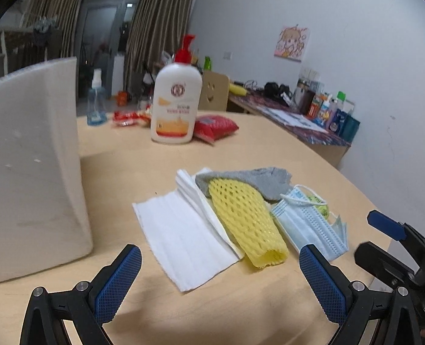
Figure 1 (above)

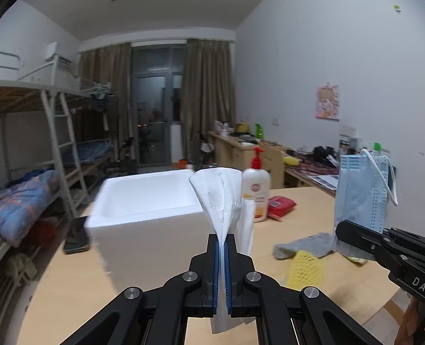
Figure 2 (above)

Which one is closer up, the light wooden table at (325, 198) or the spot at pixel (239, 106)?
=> It looks like the light wooden table at (325, 198) is nearer.
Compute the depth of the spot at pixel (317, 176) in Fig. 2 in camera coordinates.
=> Close to 0.925 m.
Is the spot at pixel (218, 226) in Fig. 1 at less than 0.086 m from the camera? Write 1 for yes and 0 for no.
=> 0
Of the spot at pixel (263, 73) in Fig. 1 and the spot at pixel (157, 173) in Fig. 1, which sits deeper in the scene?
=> The spot at pixel (263, 73) in Fig. 1 sits farther back.
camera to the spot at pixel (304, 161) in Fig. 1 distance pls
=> Roughly 0.419 m.
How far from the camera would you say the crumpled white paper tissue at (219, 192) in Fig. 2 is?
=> 0.131 m from the camera.
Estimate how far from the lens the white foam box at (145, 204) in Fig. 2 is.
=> Depth: 0.350 m.
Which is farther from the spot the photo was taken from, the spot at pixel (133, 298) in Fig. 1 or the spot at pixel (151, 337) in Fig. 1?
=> The spot at pixel (133, 298) in Fig. 1, I'd say.
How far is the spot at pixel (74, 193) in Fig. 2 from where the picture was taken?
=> I'd estimate 1.832 m.
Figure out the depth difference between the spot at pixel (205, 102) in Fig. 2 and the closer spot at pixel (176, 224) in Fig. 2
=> 3.389 m.
